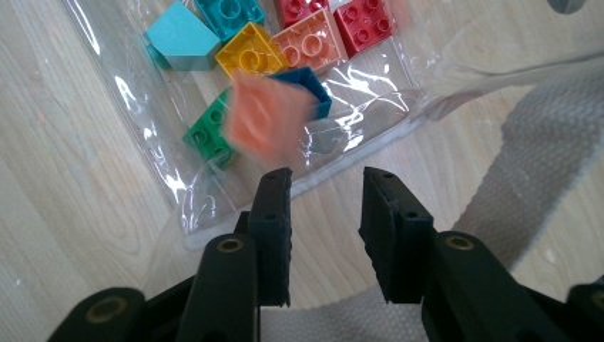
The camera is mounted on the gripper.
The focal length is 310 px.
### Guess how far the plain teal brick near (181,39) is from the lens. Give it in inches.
approximately 6.8 inches

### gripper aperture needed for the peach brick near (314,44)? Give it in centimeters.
approximately 3.7 centimeters

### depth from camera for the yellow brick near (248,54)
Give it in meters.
approximately 0.186 meters

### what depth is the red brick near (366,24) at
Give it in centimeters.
approximately 20.6 centimeters

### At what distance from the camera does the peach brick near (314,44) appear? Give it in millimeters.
approximately 193 millimeters

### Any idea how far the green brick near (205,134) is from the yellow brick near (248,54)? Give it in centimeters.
approximately 5.4 centimeters

